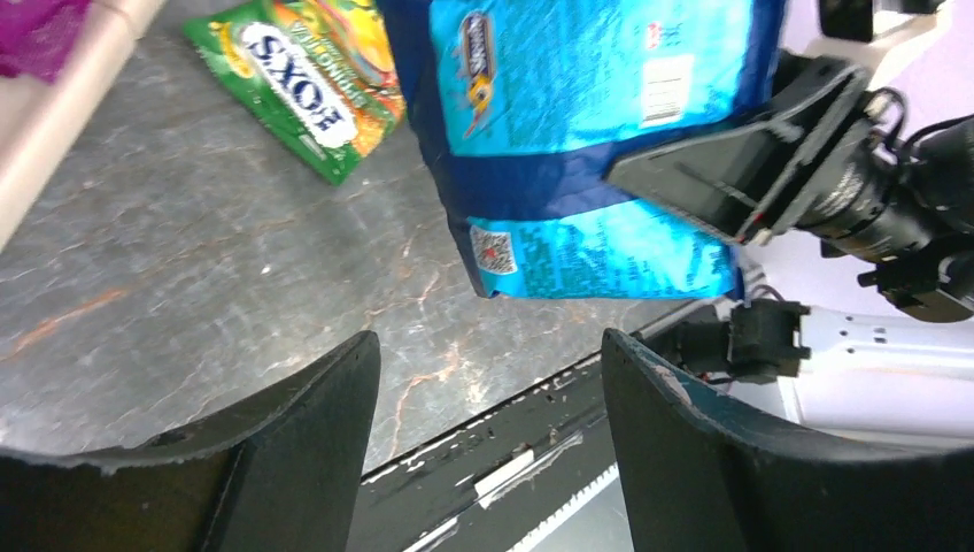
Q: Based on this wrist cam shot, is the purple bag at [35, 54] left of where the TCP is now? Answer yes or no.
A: yes
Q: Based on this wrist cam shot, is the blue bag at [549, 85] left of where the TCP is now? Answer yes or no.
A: no
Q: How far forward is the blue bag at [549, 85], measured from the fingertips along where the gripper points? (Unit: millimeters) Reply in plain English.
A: The blue bag at [549, 85] lies ahead of the gripper tips, along the gripper axis, by 137 mm.
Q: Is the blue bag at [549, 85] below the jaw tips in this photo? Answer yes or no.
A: No.
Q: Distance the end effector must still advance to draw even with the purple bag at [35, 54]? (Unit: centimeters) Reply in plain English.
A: Ignoring sideways offset, the purple bag at [35, 54] is ahead of the fingertips along the gripper's axis by 15.5 cm.
